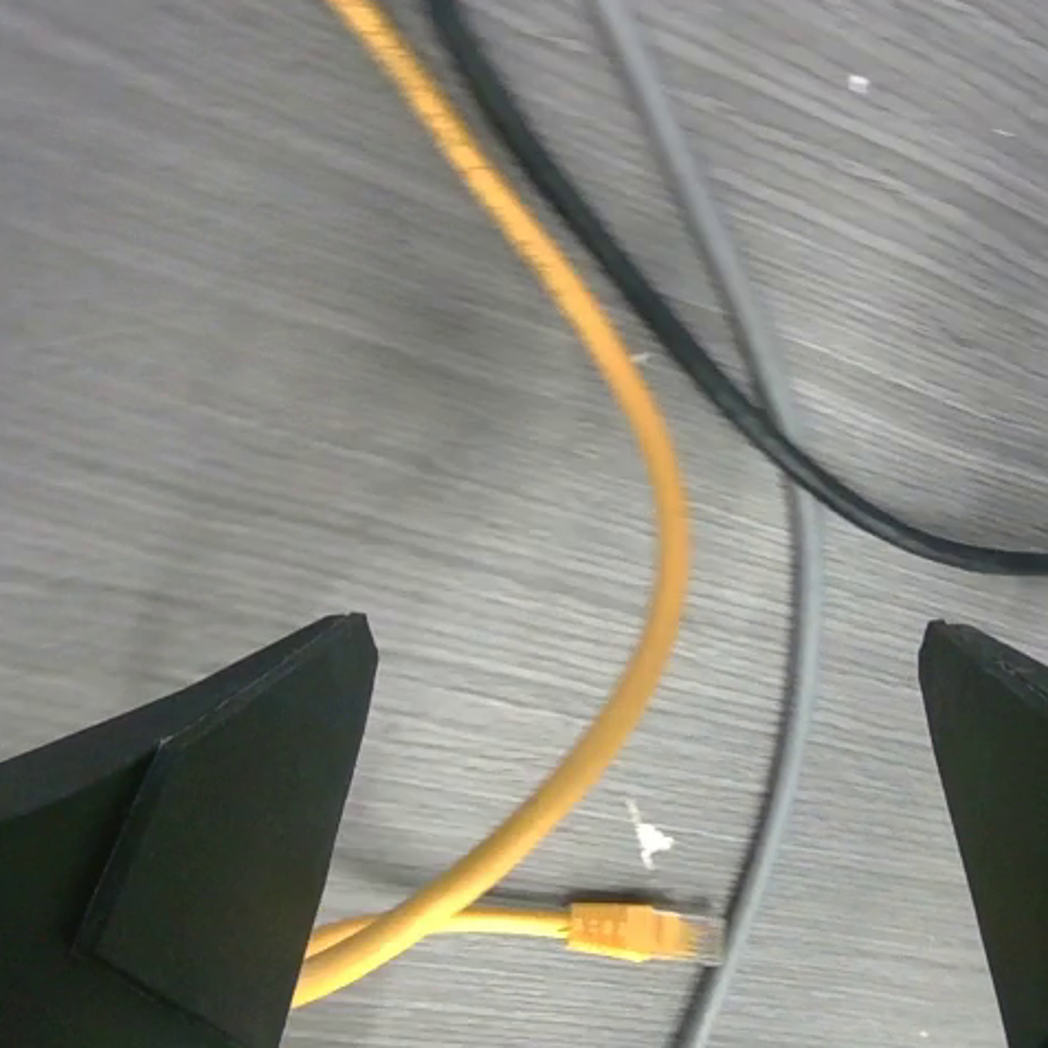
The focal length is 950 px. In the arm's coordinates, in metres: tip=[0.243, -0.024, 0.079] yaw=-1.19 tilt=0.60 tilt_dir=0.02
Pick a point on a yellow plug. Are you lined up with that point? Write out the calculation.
Yellow plug: pixel (638, 932)
Spot straight below the gripper: (571, 509)
Gap right in the image: about 0.014 m
Gap up in the image: about -0.116 m
Image right, in the arm's axes = (cos(yaw), sin(yaw)) = (cos(-1.19), sin(-1.19)) = (0.372, -0.928)
Image up, in the arm's axes = (-sin(yaw), cos(yaw)) = (0.928, 0.372)
Move = gap right * image right + gap up * image up = 0.014 * (0.372, -0.928) + (-0.116) * (0.928, 0.372) = (-0.102, -0.056) m
Target = tip + move = (0.243, -0.024) + (-0.102, -0.056) = (0.141, -0.080) m
Length of the move = sqrt((-0.102)^2 + (-0.056)^2) = 0.116 m
Lined up (within 0.02 m)? 0.116 >= 0.02, so no
